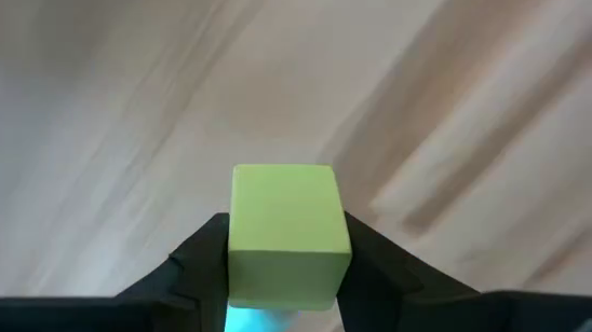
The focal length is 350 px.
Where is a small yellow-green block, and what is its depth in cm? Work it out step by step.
Position in the image: (286, 216)
Edge pixels: (290, 164), (290, 309)
Span in the image = 309 - 164 = 145 px
True span ~ 4.0 cm
Depth = focal length * true span / span in the image = 350 * 4.0 / 145 = 9.7 cm
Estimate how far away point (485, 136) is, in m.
0.181
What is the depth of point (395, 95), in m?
0.165
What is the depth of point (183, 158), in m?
0.162
